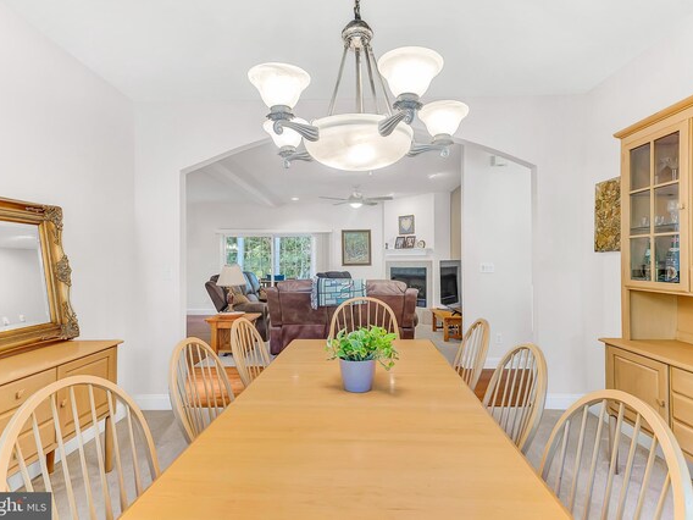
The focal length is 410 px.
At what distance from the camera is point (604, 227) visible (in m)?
3.08

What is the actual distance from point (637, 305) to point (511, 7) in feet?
6.23

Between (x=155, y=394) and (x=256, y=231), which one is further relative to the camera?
(x=256, y=231)

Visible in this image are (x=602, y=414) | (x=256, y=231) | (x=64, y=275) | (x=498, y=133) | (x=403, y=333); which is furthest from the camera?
(x=256, y=231)

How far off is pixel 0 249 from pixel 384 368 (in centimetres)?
208

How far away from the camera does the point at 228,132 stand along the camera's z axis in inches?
139

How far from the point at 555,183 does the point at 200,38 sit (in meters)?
2.84

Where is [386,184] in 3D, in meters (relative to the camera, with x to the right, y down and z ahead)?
(0.71, -1.34, 7.36)

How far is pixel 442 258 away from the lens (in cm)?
790

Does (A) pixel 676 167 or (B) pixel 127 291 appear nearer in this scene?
(A) pixel 676 167

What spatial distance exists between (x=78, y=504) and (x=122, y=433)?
0.92m

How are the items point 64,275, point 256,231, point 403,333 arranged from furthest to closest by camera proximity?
point 256,231, point 403,333, point 64,275

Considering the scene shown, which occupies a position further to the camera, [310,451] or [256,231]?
[256,231]

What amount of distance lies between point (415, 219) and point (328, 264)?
2.39 metres

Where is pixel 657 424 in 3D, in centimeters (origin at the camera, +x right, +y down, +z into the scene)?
(69, 36, 90)

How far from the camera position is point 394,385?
169 cm

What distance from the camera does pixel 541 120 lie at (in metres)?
3.37

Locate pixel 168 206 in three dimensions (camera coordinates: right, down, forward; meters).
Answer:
(-1.49, -0.44, 3.51)

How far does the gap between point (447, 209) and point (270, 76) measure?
6.88 m

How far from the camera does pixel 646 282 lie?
2352 mm

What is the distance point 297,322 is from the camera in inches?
205

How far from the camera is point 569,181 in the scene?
335 cm

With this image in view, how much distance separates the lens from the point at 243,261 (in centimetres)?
990
